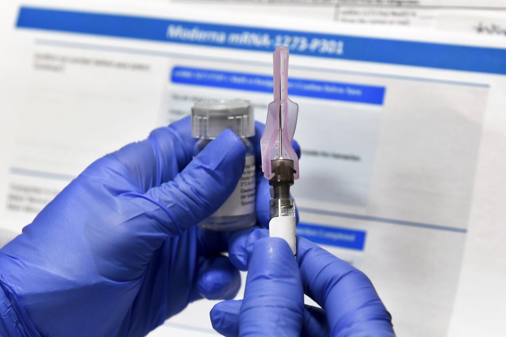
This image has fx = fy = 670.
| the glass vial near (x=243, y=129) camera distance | 9.1 in |
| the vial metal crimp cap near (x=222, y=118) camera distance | 8.9 in |
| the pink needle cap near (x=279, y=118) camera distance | 8.3 in |
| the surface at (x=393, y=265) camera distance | 10.7 in |
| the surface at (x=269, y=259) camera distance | 8.1 in |
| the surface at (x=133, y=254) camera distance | 8.8 in |
